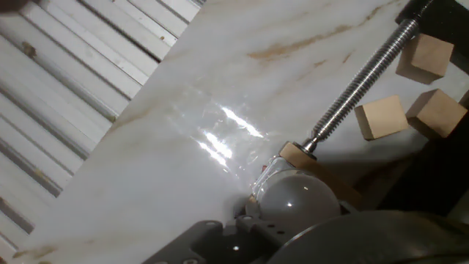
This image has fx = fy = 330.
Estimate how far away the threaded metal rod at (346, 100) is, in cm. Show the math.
Actual span ≈ 14.5 cm
Edges: (305, 150), (415, 20)
Span in pixels = √((415 − 305)² + (150 − 20)²) = 170 px
Depth = focal length × actual span ÷ span in pixels = 330 × 14.5 ÷ 170 = 28.1 cm
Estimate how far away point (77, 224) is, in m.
0.316
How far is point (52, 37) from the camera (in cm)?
32.6
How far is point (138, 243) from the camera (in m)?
0.312
